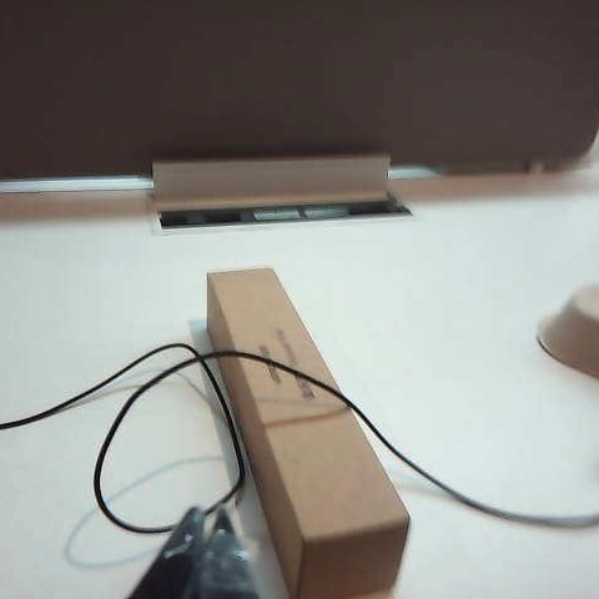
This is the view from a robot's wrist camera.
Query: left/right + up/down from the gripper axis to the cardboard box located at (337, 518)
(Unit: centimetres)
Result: right 5 centimetres, then down 18 centimetres
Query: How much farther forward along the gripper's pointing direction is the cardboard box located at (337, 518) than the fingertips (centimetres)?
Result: 16 centimetres
